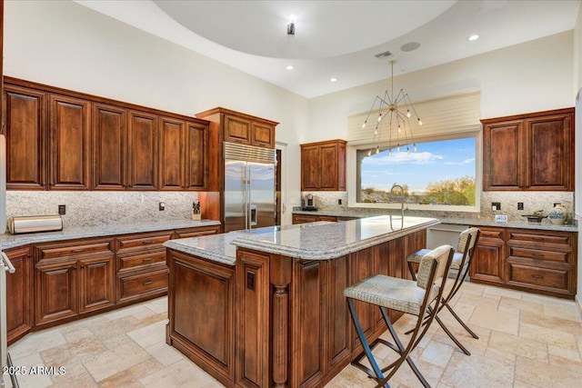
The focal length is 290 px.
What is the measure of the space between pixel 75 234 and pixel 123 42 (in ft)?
8.87

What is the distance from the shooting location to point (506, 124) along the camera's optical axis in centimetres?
439

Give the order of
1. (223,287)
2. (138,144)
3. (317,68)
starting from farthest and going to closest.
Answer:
(317,68) → (138,144) → (223,287)

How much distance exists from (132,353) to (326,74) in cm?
533

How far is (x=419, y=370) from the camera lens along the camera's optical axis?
2277 millimetres

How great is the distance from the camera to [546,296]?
3914mm

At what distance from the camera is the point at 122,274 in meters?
3.41

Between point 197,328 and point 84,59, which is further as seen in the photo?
point 84,59

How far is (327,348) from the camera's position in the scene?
6.76ft

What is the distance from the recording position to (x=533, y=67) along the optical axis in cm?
448

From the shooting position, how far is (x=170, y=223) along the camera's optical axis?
13.5ft

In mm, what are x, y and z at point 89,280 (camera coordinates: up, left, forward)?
(-938, 2187, 3172)

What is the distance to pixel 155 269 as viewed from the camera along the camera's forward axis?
3.72m

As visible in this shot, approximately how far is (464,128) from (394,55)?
1743 millimetres

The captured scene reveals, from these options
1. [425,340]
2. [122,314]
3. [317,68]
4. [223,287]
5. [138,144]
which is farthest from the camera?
[317,68]

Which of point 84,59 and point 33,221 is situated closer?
point 33,221

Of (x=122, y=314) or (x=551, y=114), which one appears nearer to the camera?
(x=122, y=314)

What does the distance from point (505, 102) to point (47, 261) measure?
6488 millimetres

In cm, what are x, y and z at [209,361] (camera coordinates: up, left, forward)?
(-125, 61, 219)

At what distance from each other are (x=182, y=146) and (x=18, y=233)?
6.98ft

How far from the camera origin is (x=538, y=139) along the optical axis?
4.16 meters

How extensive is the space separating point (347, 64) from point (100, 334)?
5.26 metres

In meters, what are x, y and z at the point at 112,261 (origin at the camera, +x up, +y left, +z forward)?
(-0.77, 2.04, 3.33)
